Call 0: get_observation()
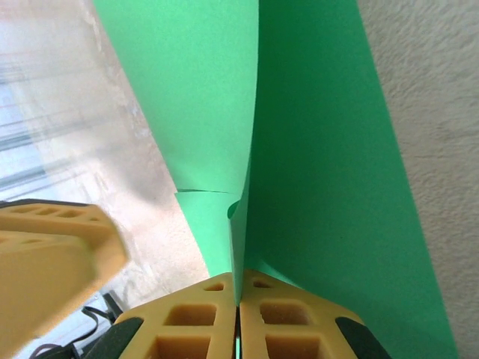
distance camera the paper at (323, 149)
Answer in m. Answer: 0.068
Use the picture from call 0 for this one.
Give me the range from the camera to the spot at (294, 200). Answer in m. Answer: 0.081
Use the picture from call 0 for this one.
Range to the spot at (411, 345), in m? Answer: 0.070
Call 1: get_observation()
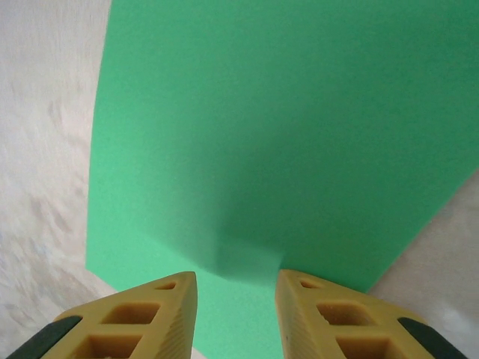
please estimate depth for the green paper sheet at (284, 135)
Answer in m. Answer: 0.077
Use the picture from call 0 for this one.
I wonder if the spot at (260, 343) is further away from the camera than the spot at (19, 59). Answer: no
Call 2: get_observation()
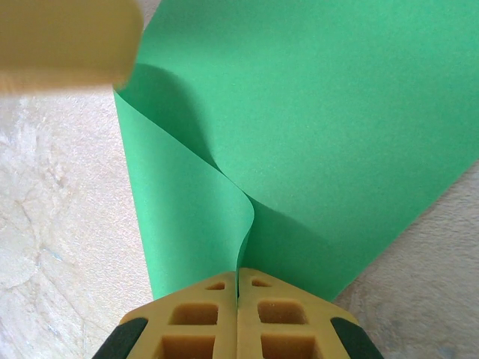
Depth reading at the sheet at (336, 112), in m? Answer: 0.074
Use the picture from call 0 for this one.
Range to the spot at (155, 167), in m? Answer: 0.145
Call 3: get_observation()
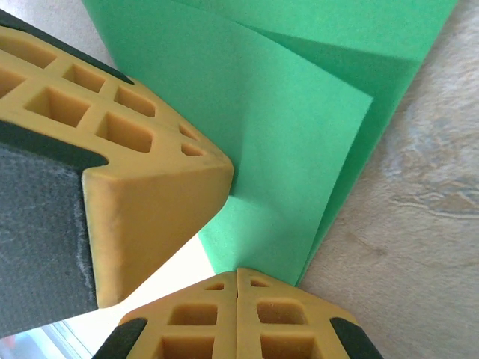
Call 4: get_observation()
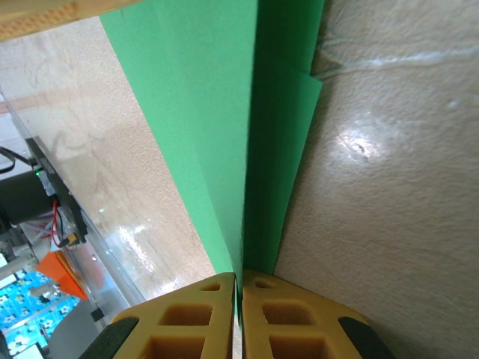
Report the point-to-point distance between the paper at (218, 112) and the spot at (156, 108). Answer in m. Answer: 0.034
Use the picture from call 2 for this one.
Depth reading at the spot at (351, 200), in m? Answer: 0.075
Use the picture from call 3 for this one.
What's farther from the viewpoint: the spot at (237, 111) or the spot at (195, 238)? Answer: spot at (195, 238)
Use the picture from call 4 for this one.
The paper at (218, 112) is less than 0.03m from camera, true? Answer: no
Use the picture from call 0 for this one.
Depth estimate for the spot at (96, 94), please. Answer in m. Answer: 0.173
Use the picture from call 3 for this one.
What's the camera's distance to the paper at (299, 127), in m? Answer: 0.063
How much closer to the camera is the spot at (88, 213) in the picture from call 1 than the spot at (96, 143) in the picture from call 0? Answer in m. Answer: 0.082
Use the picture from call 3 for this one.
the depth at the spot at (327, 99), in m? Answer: 0.058
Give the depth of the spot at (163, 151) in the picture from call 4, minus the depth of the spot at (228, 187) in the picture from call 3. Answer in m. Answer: 0.026
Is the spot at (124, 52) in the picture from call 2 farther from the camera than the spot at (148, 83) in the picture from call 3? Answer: no
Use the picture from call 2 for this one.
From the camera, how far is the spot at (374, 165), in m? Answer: 0.071
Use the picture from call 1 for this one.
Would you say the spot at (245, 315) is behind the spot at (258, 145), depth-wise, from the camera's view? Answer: yes
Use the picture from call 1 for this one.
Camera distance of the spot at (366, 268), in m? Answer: 0.077
